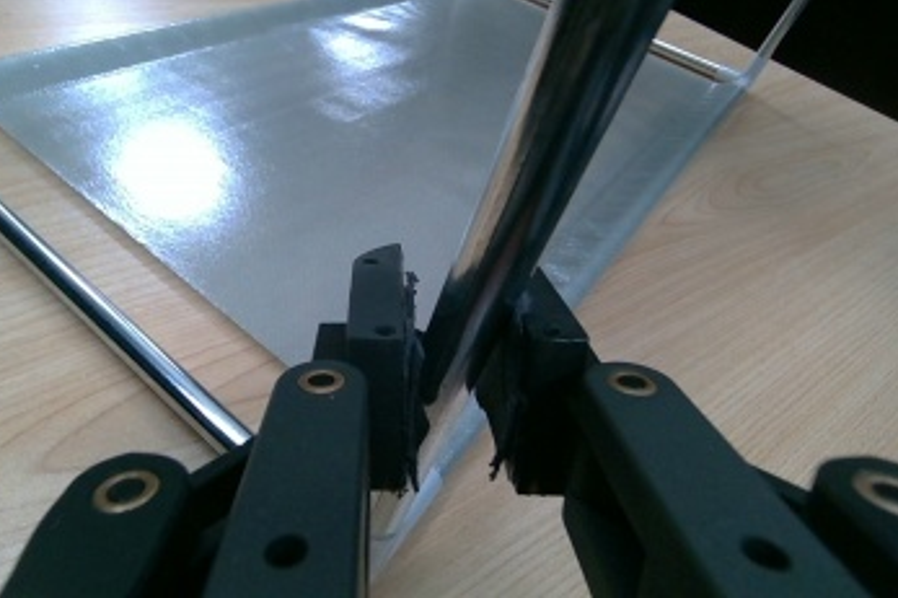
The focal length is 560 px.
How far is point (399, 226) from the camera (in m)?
0.24
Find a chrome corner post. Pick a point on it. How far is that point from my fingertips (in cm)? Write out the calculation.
Where the fingertips would meet: at (435, 297), depth ~ 11.2 cm
Chrome corner post: at (609, 9), depth ~ 6.0 cm
Forward = object depth - fingertip depth = 6.0 - 11.2 = -5.2 cm
Right of the fingertips ~ 1.4 cm
Down from the fingertips ~ -3.2 cm
Straight-line distance = sqrt(forward**2 + right**2 + down**2) = sqrt((-5.2)**2 + 1.4**2 + (-3.2)**2) = 6.3 cm
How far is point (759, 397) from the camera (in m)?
0.21
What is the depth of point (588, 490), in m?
0.07
